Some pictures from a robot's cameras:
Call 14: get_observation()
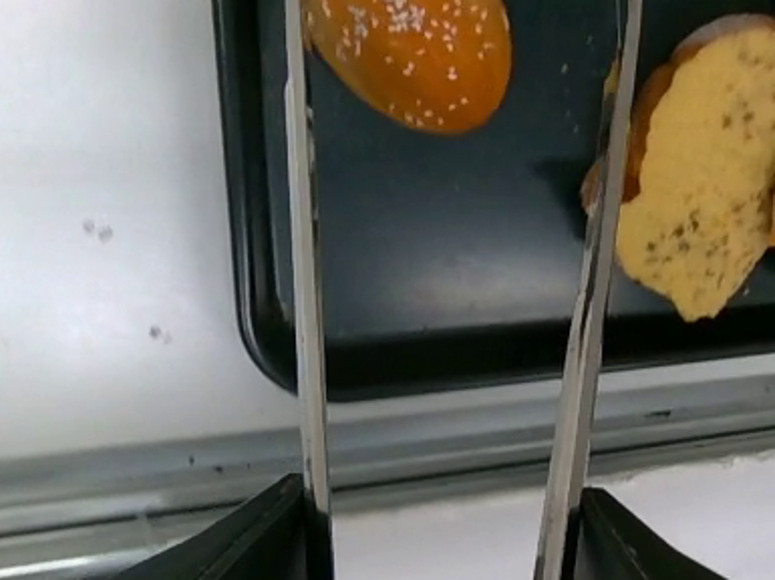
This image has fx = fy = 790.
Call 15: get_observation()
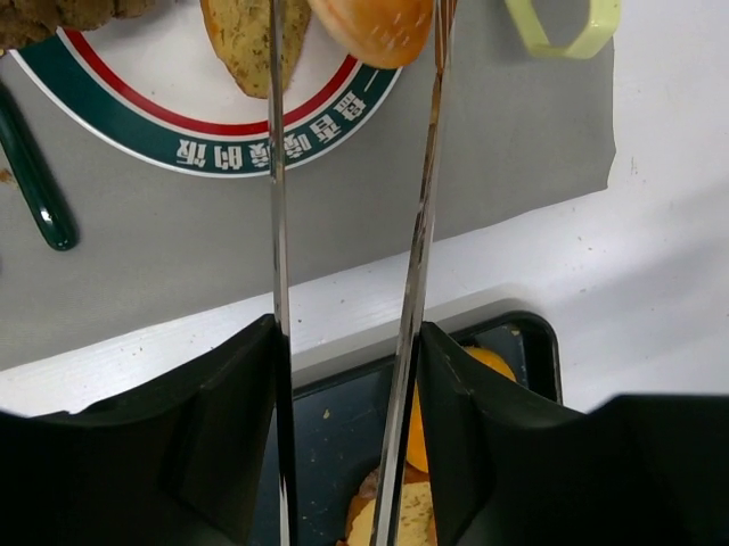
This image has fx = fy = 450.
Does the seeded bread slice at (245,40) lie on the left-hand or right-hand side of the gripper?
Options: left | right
left
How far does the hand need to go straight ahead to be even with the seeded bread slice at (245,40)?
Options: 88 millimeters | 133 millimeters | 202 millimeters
133 millimeters
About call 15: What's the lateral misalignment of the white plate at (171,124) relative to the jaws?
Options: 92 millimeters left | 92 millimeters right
92 millimeters left
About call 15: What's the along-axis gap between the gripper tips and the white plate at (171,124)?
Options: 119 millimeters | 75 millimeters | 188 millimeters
119 millimeters
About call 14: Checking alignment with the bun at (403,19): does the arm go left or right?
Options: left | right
left
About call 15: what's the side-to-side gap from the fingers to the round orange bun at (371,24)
8 millimeters right
